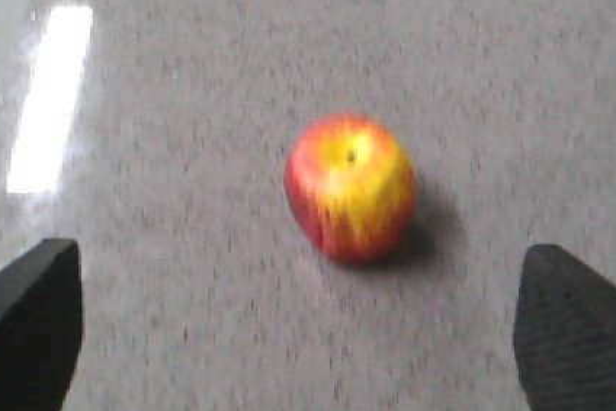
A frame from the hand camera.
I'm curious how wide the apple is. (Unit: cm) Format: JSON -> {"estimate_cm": 8}
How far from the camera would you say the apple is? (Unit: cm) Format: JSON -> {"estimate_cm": 37}
